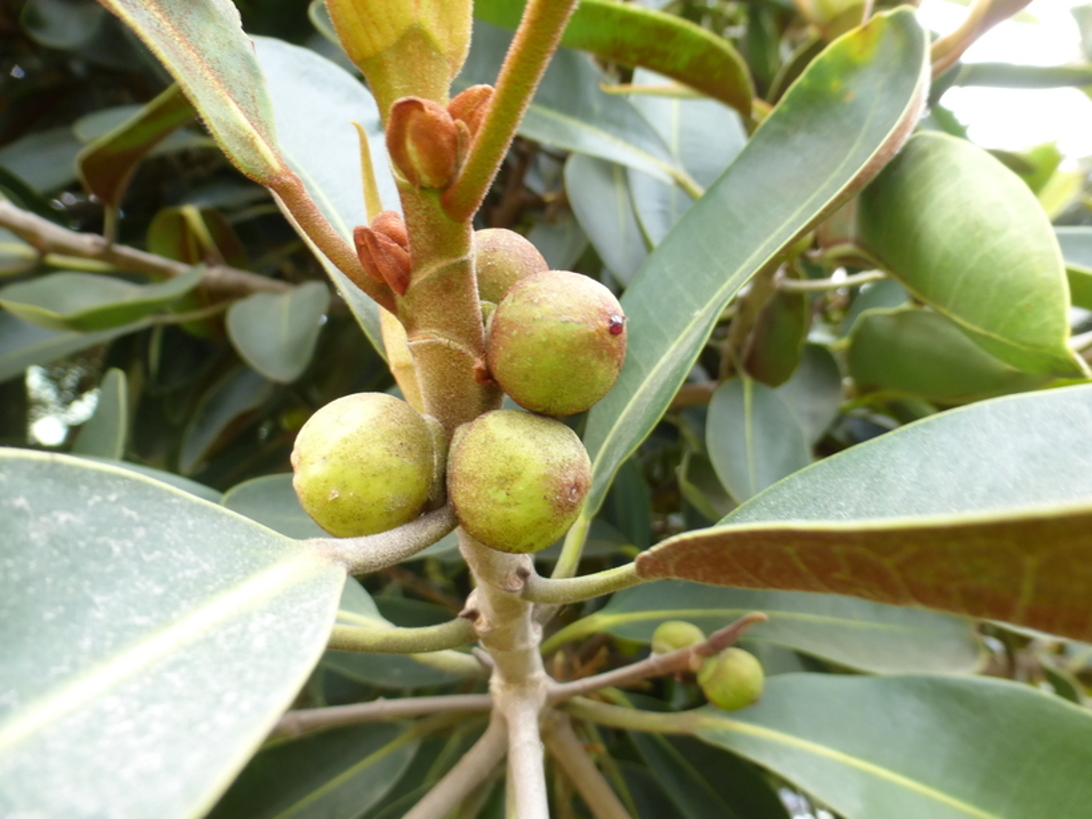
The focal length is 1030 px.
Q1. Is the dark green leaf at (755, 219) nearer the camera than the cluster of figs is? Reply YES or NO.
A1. NO

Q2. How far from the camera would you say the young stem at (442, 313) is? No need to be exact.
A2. 13 centimetres

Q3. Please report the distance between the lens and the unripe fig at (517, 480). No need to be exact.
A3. 13 centimetres

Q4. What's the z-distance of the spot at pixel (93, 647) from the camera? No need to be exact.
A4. 10 centimetres

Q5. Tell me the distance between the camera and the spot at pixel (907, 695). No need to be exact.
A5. 20 centimetres

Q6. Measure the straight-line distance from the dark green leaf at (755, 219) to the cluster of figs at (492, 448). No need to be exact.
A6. 9 centimetres

